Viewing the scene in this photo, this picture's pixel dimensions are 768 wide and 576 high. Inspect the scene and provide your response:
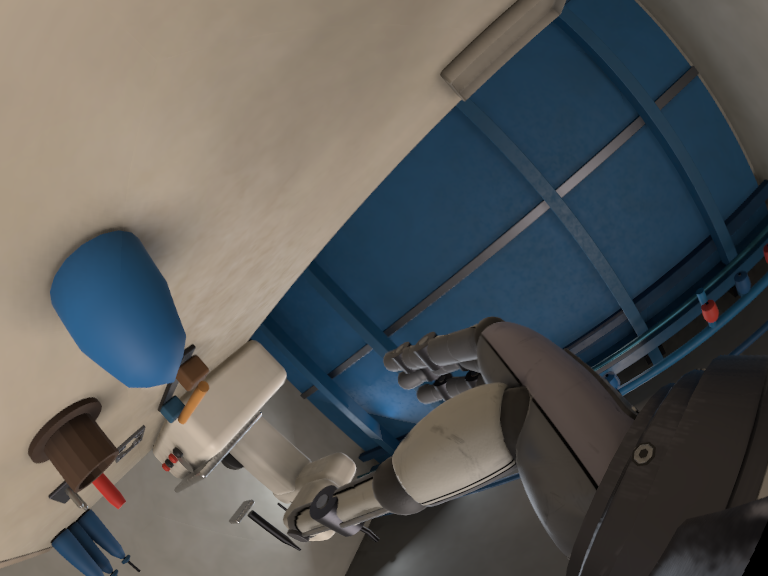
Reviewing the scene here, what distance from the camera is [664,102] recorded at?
1.461 m

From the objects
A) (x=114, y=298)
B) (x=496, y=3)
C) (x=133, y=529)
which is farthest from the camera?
(x=133, y=529)

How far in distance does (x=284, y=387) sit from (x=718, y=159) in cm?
484.9

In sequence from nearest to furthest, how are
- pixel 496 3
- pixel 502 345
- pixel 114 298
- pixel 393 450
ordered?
1. pixel 502 345
2. pixel 114 298
3. pixel 496 3
4. pixel 393 450

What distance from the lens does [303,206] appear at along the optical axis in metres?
0.511

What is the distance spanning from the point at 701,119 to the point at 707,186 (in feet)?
1.627

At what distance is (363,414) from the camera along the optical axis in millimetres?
3348

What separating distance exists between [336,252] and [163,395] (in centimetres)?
223.2

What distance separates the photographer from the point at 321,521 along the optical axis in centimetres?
8.8

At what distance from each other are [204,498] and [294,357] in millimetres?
1703

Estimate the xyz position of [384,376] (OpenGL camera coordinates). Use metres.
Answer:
(0.005, -0.864, -3.202)

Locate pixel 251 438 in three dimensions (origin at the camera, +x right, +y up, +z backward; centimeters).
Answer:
(-62.3, -70.8, -138.7)

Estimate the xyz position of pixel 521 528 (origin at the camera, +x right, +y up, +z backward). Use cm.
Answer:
(101.6, -177.6, -189.0)

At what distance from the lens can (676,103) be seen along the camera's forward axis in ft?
4.743

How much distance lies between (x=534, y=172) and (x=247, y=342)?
185.9 cm

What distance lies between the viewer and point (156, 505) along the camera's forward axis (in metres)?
2.024

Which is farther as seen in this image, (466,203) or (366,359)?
(366,359)

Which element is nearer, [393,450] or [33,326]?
[33,326]

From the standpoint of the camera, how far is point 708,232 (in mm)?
1670

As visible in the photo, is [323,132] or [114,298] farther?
[323,132]

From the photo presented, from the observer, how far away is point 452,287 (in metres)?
2.562

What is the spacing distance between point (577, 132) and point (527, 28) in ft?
5.814

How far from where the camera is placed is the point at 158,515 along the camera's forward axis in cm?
197.6
